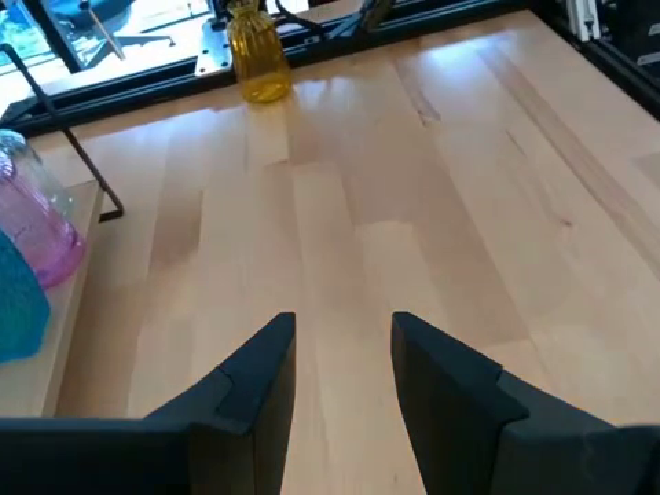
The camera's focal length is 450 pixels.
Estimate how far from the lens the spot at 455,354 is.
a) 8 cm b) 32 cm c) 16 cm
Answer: a) 8 cm
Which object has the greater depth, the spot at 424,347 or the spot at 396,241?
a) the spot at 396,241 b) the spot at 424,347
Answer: a) the spot at 396,241
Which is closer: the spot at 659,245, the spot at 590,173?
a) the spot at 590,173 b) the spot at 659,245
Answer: b) the spot at 659,245
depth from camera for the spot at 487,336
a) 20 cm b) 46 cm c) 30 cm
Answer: c) 30 cm
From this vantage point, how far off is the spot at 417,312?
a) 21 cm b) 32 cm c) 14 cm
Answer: b) 32 cm
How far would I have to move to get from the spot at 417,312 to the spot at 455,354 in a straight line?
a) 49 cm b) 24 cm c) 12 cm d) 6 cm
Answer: b) 24 cm
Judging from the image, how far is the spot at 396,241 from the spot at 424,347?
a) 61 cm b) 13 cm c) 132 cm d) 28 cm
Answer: d) 28 cm
